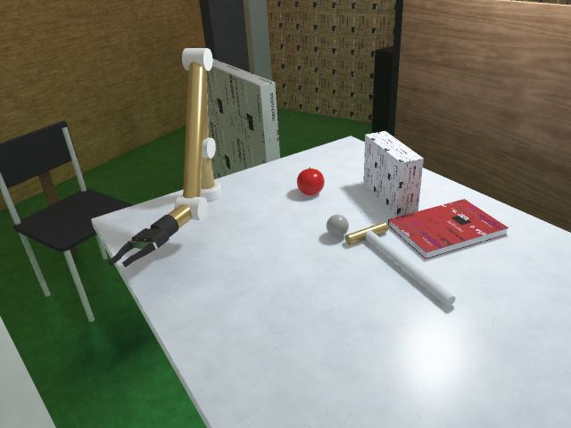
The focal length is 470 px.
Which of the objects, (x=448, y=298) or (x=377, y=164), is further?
(x=377, y=164)

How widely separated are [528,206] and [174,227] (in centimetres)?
110.5

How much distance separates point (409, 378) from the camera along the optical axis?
80.1 cm

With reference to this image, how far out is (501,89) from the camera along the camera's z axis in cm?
143.1

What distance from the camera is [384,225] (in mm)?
1170

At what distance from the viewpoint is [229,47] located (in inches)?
109.81

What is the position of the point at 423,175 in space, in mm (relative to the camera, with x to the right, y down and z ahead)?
(425, -120, 1443)

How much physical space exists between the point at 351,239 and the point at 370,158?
0.31 metres

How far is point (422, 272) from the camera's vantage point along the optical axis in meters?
1.00

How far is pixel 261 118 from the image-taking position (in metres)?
2.13

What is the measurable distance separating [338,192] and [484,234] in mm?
428

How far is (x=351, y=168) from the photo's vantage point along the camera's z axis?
1514mm

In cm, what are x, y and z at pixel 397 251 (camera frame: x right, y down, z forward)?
(25.7, 8.7, 107.3)

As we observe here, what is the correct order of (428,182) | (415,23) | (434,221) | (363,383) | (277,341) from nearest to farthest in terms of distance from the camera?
(363,383) → (277,341) → (434,221) → (428,182) → (415,23)

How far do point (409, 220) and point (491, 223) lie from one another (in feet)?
0.65

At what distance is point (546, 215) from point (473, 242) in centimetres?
48.4

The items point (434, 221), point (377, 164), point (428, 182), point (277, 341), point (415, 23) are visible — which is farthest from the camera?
point (415, 23)

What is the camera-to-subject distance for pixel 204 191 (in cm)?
135.9

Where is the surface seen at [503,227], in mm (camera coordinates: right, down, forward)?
(531, 34, 1140)

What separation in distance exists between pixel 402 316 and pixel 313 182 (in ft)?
1.69

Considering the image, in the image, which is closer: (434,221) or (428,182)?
(434,221)

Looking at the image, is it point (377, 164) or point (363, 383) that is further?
point (377, 164)

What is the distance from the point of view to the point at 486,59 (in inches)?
56.74
